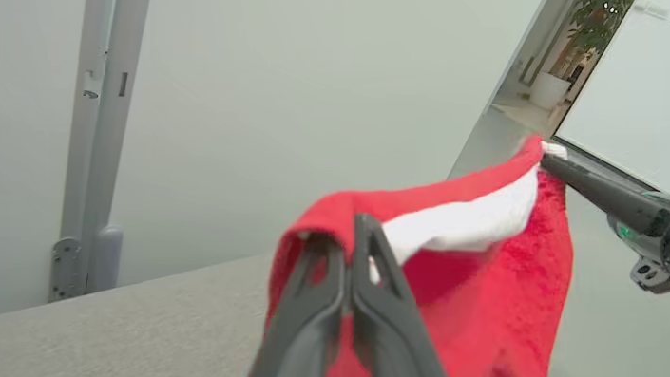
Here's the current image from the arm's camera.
[INFO] camera-to-point column 314, row 164 distance: 98.8 centimeters
[INFO] 3D distance between point column 225, row 200 and point column 403, row 76: 46.3 centimeters
[INFO] point column 278, row 186 range from camera: 95.8 centimeters
[INFO] point column 502, row 49 farther than point column 225, row 200 by: 32.0 centimeters
